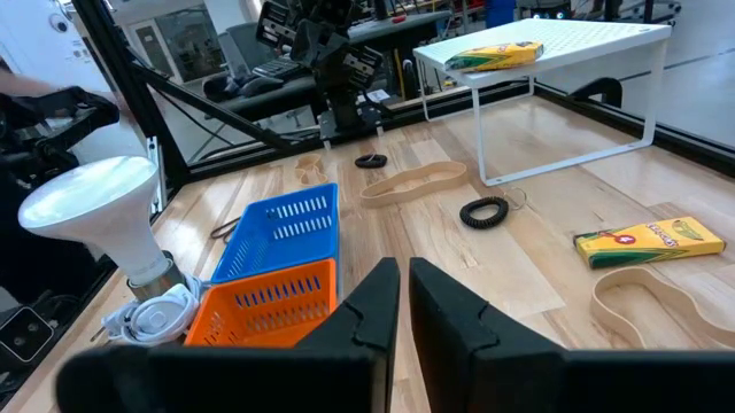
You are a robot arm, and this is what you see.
Question: Checking: how far is the orange basket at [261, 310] from my camera right now? Report lengths in cm.
Answer: 32.7cm

Question: Which vertical way does the arm shift, in its camera's picture, to aim straight at the orange basket?
Answer: Down

Question: How far do I shift left or right to line up with the orange basket? Report lengths in cm.
Answer: 10.5cm left

Question: The small yellow cardboard crayon box at [672, 239] sits on which side of the fingers, left or right?
Answer: Right

Question: How much farther forward along the tool axis is the small yellow cardboard crayon box at [672, 239] than the fingertips? Report lengths in cm.
Answer: 18.1cm

